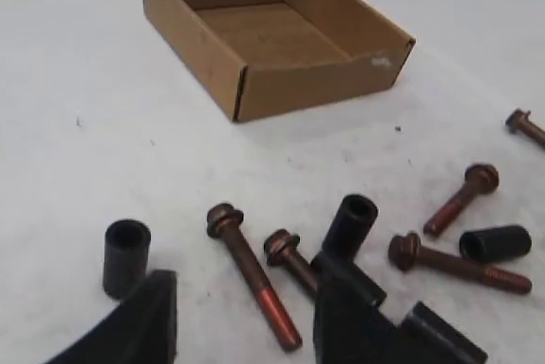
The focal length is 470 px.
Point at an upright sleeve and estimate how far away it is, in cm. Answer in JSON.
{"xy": [125, 255], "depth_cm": 17.6}
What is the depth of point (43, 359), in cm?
17.1
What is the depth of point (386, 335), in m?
0.087
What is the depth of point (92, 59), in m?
0.323
